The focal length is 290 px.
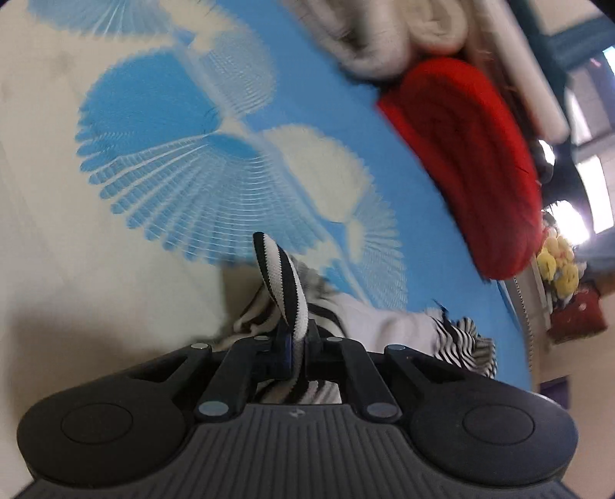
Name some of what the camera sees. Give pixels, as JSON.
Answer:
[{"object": "black-and-white striped cuff", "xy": [282, 280]}]

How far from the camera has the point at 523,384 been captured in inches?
31.37

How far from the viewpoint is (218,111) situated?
252 mm

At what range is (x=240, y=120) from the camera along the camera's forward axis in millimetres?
268

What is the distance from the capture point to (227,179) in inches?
9.28

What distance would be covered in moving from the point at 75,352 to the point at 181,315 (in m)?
0.076

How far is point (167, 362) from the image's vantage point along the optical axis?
0.082 m

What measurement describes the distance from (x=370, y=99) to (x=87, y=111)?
1.793 ft

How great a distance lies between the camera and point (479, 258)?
0.647 m

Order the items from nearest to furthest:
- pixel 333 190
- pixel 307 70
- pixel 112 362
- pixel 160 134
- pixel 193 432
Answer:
pixel 193 432 < pixel 112 362 < pixel 160 134 < pixel 333 190 < pixel 307 70

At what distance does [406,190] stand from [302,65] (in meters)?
0.282

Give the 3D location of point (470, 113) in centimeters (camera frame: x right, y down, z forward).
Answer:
(33.8, -29.0, 45.4)

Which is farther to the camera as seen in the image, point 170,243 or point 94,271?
point 170,243

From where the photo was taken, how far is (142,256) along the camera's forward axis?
0.558ft

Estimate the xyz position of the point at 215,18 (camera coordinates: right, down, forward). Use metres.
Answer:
(-0.126, -0.351, 0.300)

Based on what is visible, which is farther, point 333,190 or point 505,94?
point 505,94

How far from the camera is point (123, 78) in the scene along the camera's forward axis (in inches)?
7.37
